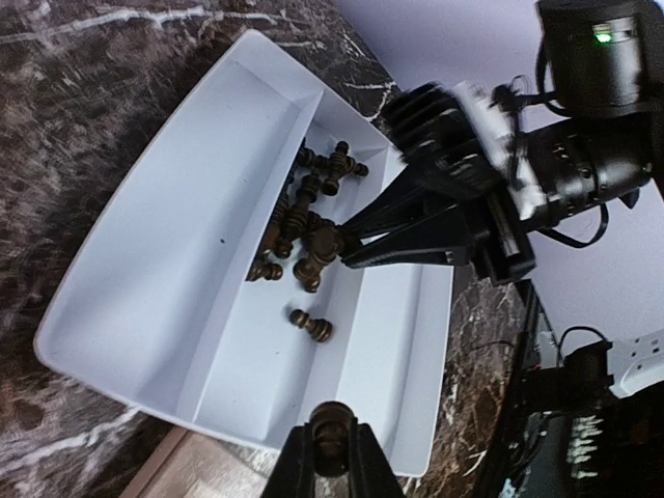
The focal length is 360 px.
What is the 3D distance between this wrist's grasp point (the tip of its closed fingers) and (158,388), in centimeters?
12.0

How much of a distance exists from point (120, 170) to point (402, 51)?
451 millimetres

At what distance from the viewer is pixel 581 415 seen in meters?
0.33

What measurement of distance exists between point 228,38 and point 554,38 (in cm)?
25.7

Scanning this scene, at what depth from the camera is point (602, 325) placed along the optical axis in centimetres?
53.1

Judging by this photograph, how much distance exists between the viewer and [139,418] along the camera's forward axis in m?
0.16

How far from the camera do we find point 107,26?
0.20 metres

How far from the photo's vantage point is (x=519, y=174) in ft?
0.38

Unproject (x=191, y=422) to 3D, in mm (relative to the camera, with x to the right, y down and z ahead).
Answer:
(-62, 81, 146)

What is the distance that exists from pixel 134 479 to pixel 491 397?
0.39 meters

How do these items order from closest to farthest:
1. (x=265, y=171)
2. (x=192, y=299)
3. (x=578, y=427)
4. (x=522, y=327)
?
(x=192, y=299) → (x=265, y=171) → (x=522, y=327) → (x=578, y=427)

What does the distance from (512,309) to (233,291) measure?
443mm

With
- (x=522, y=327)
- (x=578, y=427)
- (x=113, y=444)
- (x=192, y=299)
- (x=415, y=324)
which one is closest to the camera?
(x=113, y=444)

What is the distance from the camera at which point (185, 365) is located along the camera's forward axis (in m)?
0.18

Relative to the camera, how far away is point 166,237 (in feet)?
0.64

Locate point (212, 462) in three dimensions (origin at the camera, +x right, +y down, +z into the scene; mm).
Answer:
(-56, 107, 153)

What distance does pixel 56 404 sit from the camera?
132 mm

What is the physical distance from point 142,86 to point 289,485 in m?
0.25

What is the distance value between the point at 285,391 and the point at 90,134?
0.669 feet

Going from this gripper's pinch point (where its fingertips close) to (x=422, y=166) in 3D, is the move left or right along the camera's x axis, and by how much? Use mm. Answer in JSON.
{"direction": "right", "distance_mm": 29}

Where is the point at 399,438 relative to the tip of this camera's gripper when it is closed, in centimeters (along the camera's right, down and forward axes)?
(6.1, 10.0, 16.7)

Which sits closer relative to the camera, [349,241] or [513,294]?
[349,241]

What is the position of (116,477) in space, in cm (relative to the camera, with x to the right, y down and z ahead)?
(-10.8, 11.9, 13.8)

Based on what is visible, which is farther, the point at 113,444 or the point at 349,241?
the point at 349,241

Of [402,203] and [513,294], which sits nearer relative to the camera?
[402,203]

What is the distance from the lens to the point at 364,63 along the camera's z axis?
40.2 centimetres

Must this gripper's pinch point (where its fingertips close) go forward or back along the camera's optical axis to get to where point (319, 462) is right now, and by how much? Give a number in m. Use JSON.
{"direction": "back", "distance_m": 0.018}
